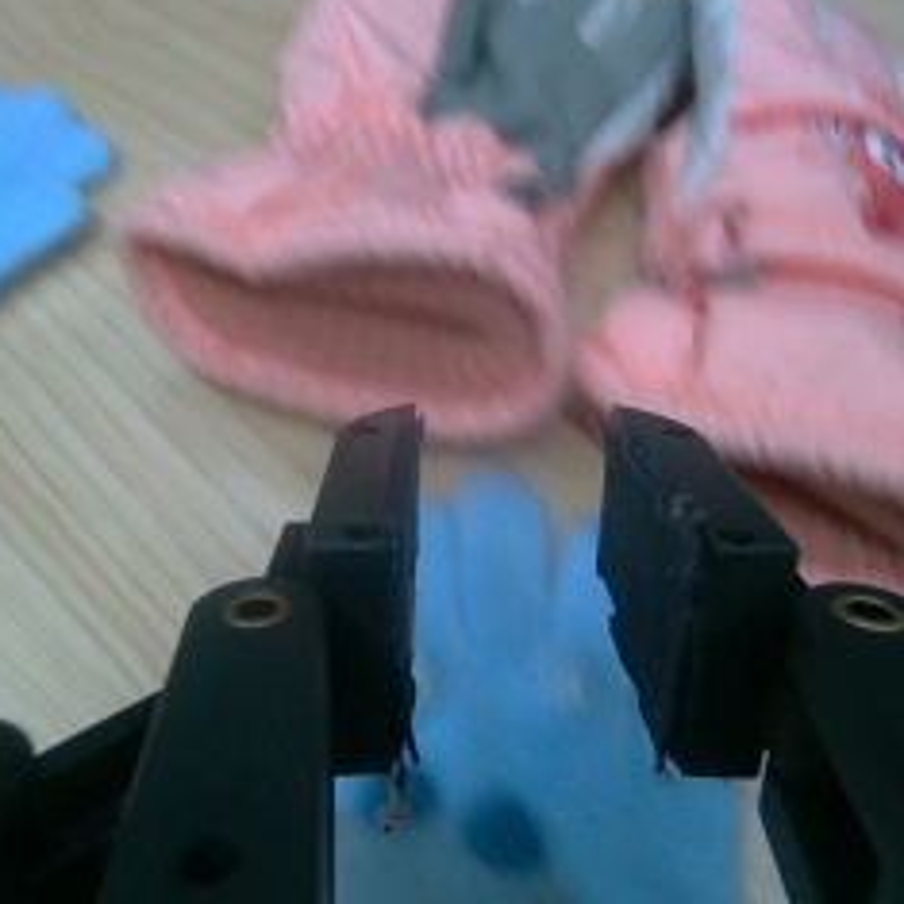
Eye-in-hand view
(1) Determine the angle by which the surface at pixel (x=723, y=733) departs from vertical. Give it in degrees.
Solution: 39
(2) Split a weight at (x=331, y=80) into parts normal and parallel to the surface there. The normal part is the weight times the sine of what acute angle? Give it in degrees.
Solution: 70
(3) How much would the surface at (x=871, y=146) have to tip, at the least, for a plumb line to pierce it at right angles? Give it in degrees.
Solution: 18
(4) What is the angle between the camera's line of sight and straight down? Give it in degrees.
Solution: 33
